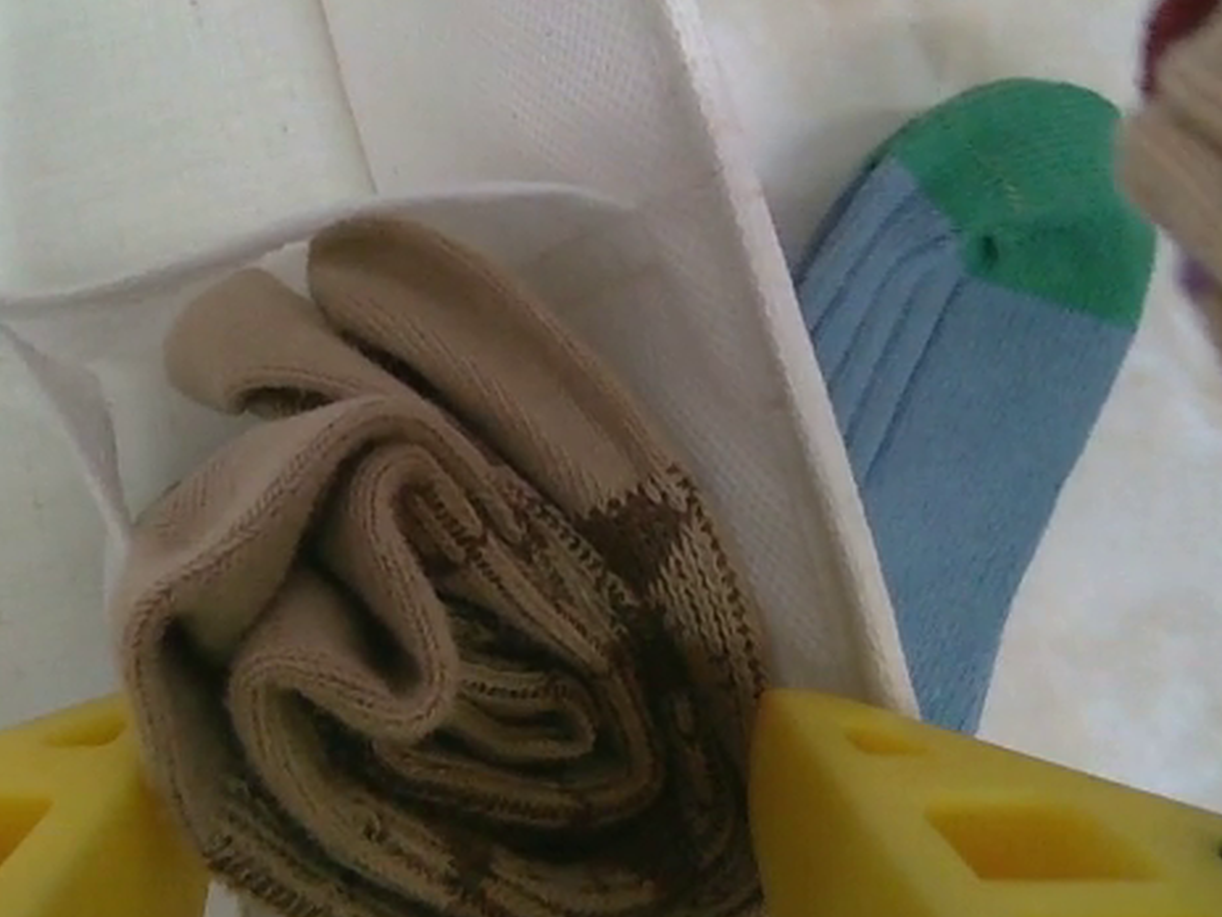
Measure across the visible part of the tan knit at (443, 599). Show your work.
Physical span ≈ 5.0 cm
Opposite edges: (117, 599), (743, 599)
Apparent span = 743 - 117 = 626 px
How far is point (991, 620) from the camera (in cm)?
19.6
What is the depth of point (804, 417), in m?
0.104
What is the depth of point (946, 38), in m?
0.228
